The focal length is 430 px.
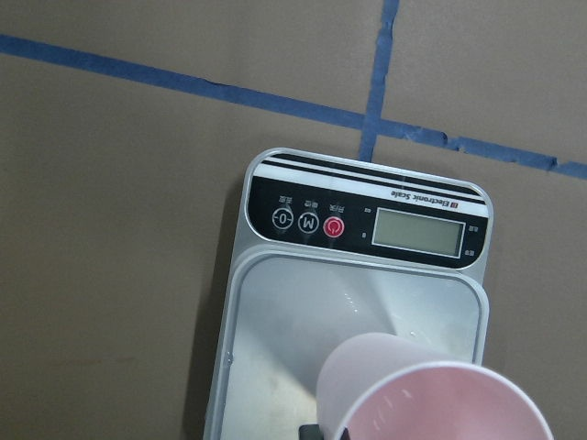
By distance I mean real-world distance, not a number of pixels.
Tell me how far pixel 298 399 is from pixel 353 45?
0.675 ft

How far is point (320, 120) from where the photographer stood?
10.09 inches

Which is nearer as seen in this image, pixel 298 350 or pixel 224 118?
pixel 298 350

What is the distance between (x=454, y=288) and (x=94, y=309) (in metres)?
0.203

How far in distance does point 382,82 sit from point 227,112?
9.5 centimetres

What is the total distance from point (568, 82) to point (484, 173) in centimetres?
8.3

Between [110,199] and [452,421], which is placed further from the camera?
[110,199]

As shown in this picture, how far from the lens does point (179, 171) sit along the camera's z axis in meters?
0.246

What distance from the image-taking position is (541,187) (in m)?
0.277

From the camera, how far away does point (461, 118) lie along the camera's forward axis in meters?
0.268

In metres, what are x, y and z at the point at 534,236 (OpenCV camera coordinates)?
(0.157, 0.009, 0.278)

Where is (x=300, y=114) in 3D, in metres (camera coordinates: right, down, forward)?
(0.004, -0.065, 0.254)

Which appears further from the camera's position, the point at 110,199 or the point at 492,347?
the point at 492,347

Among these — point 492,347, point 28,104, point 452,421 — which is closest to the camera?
point 452,421

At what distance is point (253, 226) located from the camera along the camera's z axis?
0.770 feet

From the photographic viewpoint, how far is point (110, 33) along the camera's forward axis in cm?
23.8

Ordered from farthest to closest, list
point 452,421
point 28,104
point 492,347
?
point 492,347
point 28,104
point 452,421

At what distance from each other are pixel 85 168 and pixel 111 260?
54 mm

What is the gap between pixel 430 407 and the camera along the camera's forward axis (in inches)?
8.30

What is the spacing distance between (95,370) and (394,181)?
20.3 centimetres

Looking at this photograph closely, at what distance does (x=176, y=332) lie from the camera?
0.249 m

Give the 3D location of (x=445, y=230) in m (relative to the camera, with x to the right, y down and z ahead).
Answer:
(0.089, 0.005, 0.250)

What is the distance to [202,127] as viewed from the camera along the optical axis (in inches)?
9.71
